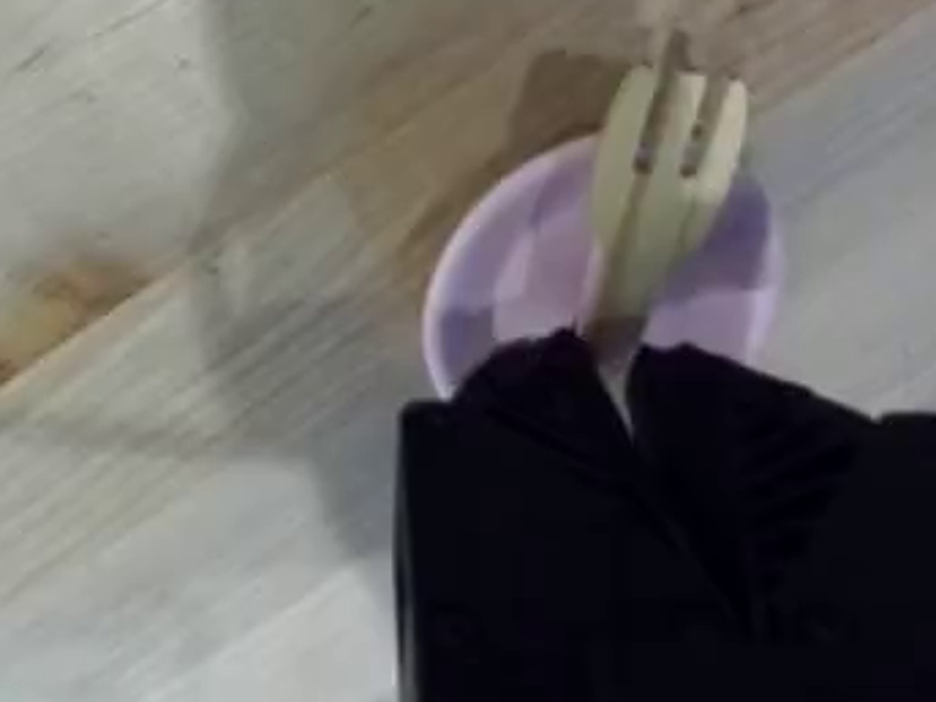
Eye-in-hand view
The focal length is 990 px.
How long is the pale wooden fork in reality? -> Around 5.2 centimetres.
The pale wooden fork — how wide is it in reality? -> Around 2.4 centimetres.
Judging from the image, how far is the pale wooden fork located at (673, 134) from the pink plate located at (515, 270)? -> Around 4.2 centimetres.
The pink plate is how far from the camera? -> Around 20.9 centimetres.
So how far away from us is the pale wooden fork in this picture? -> Around 19.2 centimetres.
